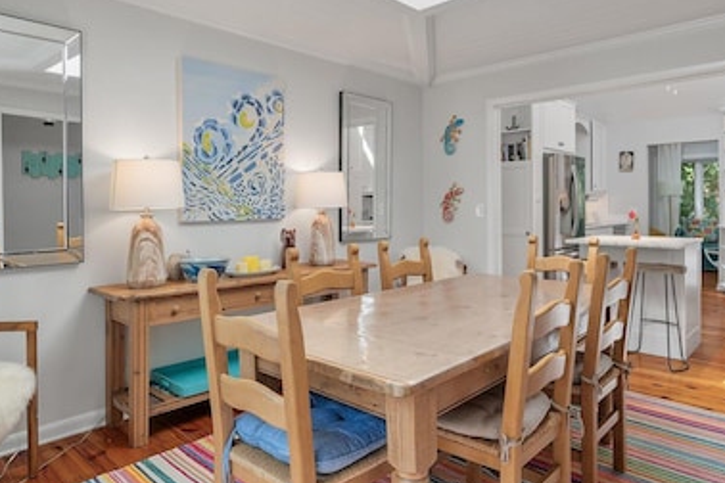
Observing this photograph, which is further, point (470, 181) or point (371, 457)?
point (470, 181)

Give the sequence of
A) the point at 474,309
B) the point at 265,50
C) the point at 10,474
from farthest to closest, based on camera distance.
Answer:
the point at 265,50 > the point at 10,474 > the point at 474,309

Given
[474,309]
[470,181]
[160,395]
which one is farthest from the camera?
[470,181]

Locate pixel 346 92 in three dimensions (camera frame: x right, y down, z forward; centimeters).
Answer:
(-12, -118, 420)

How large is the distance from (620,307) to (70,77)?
2.90 metres

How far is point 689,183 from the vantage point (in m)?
7.73

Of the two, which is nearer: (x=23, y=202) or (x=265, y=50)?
(x=23, y=202)

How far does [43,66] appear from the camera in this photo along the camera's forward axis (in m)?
2.72

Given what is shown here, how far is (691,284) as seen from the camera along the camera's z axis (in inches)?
159

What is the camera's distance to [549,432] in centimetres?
176

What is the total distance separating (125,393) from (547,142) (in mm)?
4111

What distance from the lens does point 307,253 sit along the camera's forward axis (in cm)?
398

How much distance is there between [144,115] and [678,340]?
3.95 metres

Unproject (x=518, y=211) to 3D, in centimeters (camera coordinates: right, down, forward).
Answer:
(146, -29, 494)

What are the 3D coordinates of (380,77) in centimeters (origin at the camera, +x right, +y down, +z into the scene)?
(16, -140, 450)

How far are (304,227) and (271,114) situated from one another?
2.78 ft

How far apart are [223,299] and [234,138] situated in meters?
1.10

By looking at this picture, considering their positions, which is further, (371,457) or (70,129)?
(70,129)

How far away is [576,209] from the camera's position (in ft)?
18.1

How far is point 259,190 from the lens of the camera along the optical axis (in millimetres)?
3661

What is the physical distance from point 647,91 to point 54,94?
6287 mm

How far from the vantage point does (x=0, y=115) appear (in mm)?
2612

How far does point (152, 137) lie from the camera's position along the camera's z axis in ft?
10.3
